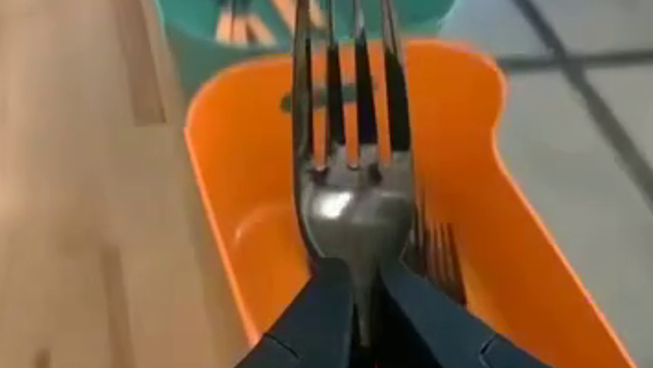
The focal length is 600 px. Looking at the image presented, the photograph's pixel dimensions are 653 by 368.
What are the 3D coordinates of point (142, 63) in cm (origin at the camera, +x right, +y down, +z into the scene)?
(-14.4, -9.4, 46.6)

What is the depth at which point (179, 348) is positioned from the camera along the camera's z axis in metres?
0.337

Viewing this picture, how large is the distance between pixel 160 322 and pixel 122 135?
5.77 inches

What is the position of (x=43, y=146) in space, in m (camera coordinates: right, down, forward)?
(-0.194, -0.026, 0.405)

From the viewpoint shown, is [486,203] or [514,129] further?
[514,129]

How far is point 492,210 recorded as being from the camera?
0.368 metres

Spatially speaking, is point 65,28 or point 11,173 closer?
point 11,173

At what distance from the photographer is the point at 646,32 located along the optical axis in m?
2.068

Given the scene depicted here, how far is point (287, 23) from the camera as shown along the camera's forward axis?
507mm

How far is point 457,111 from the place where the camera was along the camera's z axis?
36.1cm

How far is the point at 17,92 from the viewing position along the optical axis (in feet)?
1.410

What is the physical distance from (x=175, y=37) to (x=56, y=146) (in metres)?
0.132

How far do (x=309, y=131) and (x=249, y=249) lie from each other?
10.71 inches

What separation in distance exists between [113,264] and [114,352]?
57mm

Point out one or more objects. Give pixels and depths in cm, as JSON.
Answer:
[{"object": "fork", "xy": [359, 207], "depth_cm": 11.3}]

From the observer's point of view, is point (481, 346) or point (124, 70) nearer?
point (481, 346)

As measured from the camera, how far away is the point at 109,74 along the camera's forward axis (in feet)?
1.490

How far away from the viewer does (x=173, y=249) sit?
0.374 metres
